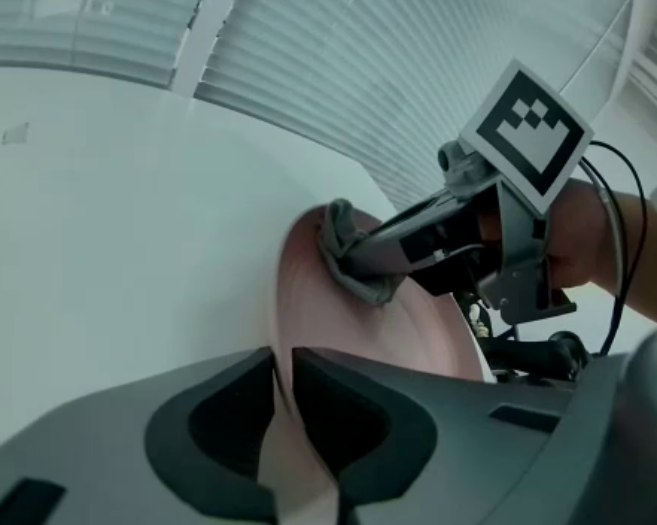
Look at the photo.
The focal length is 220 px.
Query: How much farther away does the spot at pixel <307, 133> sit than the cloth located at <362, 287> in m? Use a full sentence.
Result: Along the optical axis, the spot at pixel <307, 133> is offset behind the cloth located at <362, 287> by 0.199 meters.
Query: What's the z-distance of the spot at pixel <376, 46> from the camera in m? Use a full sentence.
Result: The spot at pixel <376, 46> lies at roughly 0.286 meters from the camera.
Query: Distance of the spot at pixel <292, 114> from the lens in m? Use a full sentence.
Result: The camera is separated from the spot at pixel <292, 114> by 0.341 meters.
